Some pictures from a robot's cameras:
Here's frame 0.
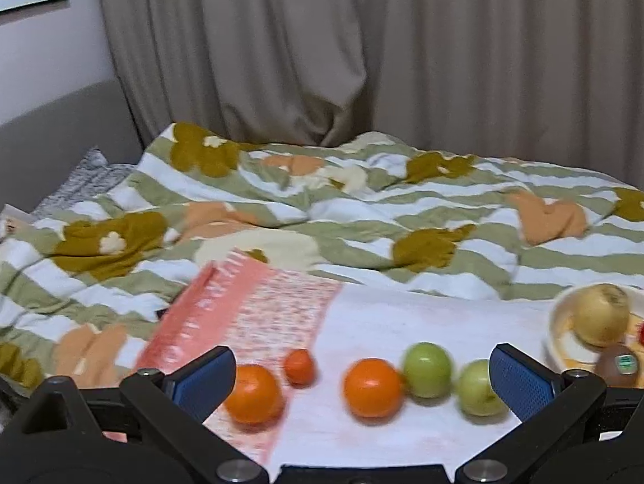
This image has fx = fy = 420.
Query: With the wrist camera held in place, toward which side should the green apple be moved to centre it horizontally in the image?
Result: Left.
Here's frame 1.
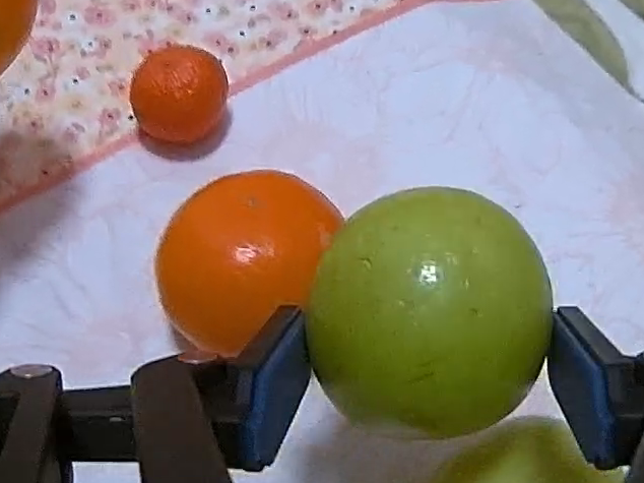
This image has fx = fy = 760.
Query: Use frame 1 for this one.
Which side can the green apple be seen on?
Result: Right.
